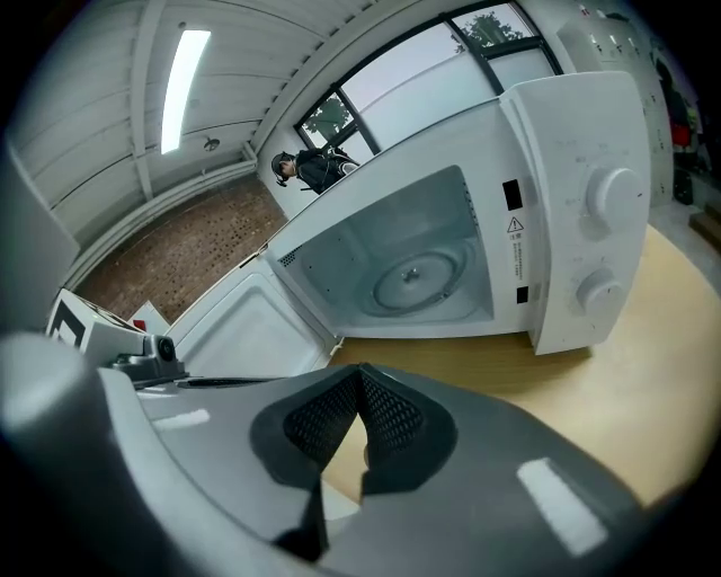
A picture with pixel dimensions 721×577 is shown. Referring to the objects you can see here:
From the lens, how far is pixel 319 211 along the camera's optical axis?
166mm

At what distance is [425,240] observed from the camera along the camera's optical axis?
0.380 m

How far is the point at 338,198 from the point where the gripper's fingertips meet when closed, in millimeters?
141

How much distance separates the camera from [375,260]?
44.8 centimetres

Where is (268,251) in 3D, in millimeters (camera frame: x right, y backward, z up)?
(-145, -247, 53)

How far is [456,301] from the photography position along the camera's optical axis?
0.223 metres

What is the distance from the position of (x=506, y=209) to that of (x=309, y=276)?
0.304m

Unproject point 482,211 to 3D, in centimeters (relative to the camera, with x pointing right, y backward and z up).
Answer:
(9.3, -10.7, 5.6)

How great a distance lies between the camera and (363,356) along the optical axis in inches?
11.79

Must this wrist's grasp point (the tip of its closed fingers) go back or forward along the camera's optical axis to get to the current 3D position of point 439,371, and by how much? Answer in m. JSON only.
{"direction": "forward", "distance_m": 0.095}

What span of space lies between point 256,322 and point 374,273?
28.4 centimetres

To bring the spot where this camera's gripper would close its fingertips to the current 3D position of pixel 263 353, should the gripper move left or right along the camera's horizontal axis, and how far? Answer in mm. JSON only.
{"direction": "left", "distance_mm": 148}

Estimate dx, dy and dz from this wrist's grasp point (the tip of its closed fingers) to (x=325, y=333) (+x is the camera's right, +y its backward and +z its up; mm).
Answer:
(-62, -212, -40)

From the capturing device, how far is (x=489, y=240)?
118 millimetres

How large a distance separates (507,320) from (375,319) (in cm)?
20.1

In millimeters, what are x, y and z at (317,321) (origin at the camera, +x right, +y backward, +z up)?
(-82, -310, -69)

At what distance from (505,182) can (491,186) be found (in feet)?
0.034

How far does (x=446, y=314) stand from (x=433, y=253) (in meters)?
0.187

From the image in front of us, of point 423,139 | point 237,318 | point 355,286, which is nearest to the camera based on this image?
point 423,139

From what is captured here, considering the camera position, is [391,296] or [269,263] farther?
[391,296]

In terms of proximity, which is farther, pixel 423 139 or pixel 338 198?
pixel 338 198

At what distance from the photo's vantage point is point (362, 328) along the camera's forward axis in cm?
29.7

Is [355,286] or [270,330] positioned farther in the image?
[355,286]

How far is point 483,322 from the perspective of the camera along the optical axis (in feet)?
0.572

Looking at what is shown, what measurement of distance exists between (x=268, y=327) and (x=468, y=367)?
0.965ft

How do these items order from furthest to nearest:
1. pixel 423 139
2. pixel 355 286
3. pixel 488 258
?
1. pixel 355 286
2. pixel 488 258
3. pixel 423 139

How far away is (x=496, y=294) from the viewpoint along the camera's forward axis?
144 millimetres
